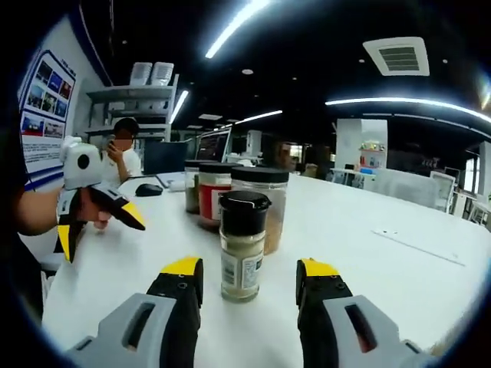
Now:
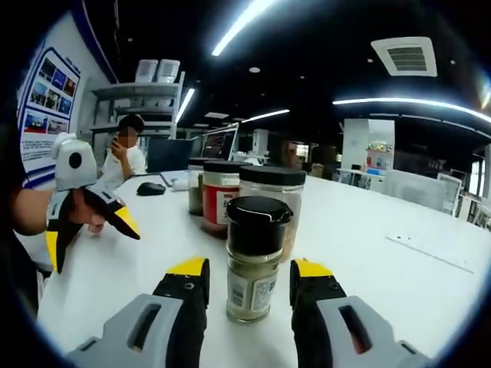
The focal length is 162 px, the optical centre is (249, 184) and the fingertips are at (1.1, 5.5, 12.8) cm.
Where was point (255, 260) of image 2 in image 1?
[243, 240]
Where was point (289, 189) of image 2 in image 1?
[275, 186]
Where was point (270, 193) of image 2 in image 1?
[258, 189]
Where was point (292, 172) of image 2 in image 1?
[280, 172]
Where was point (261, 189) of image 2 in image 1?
[251, 187]
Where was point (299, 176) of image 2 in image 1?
[285, 174]
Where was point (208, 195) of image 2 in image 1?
[203, 194]
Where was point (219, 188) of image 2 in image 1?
[214, 187]
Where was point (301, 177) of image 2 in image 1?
[285, 175]
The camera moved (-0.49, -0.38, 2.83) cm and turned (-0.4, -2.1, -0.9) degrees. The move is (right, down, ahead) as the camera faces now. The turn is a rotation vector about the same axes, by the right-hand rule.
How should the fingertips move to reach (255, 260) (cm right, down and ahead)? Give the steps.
In image 1: (243, 240)
Lens distortion: too large to triangulate
Depth by eye ≈ 8.9 cm
Right of the camera ≈ 0.4 cm
Down from the camera ≈ 4.5 cm
Offset = (right, down, depth) - fingertips = (0.4, 4.5, 8.9) - (1.1, 5.5, 12.8) = (-0.7, -1.0, -3.9) cm
Between the fingers? maybe
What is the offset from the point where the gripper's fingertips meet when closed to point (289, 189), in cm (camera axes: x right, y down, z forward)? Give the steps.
In image 1: (275, 186)
Lens distortion: small
Corrected for the turn = (275, 186) rotated by (0.4, 2.1, 0.9) degrees = (281, 185)
Disparity in x = 281 - 289 = -8 px, too small to triangulate
Depth by eye ≈ 17.8 cm
Right of the camera = (x - centre x) · depth / focal length = (289 - 249) · 17.8 / 162 = 4.4 cm
Down from the camera = (y - centre y) · depth / focal length = (189 - 184) · 17.8 / 162 = 0.5 cm
Offset = (right, down, depth) - fingertips = (4.4, 0.5, 17.8) - (1.1, 5.5, 12.8) = (3.3, -5.0, 5.0) cm
Between the fingers? no
